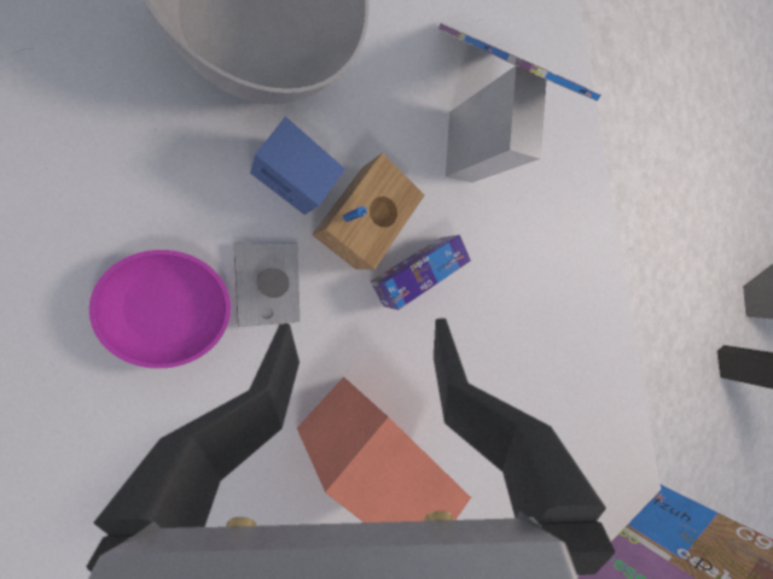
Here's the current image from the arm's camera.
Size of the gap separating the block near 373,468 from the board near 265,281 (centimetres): 8.2
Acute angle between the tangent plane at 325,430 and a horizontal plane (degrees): 90
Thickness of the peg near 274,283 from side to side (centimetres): 2.7
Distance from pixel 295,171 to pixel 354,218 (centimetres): 6.3
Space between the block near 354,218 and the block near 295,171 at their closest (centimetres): 1.7
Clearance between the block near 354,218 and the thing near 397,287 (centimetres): 2.1
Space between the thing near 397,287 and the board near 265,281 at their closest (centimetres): 8.1
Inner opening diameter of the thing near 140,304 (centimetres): 9.2
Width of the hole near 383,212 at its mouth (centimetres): 3.0
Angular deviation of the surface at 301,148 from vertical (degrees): 90
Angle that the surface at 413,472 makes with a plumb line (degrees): 90
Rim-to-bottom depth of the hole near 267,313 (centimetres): 0.5
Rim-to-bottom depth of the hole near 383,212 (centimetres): 1.6
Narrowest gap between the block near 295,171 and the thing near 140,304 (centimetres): 9.3
